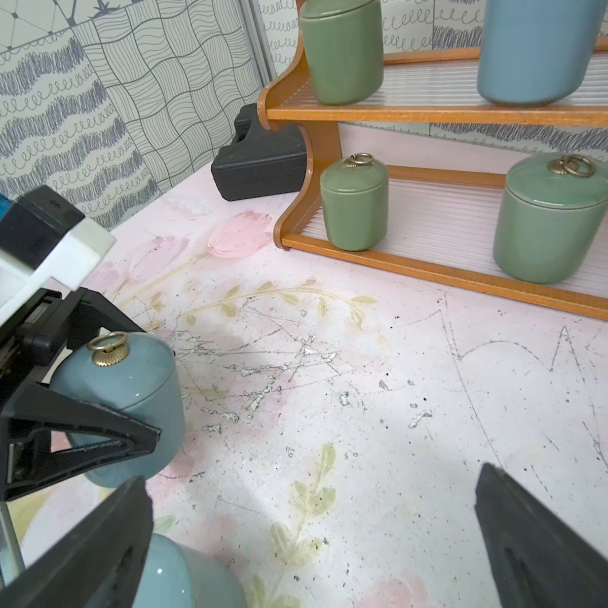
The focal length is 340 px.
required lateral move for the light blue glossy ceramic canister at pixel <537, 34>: Right
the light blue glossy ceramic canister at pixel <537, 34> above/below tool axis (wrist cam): Up: 0.133 meters
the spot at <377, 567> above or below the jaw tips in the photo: Below
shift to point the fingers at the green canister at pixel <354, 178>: Right: 0.042 meters; up: 0.032 meters
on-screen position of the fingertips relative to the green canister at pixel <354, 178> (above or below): Below
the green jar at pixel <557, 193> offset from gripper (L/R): Right: 0.195 meters
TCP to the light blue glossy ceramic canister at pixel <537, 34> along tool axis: 0.217 meters
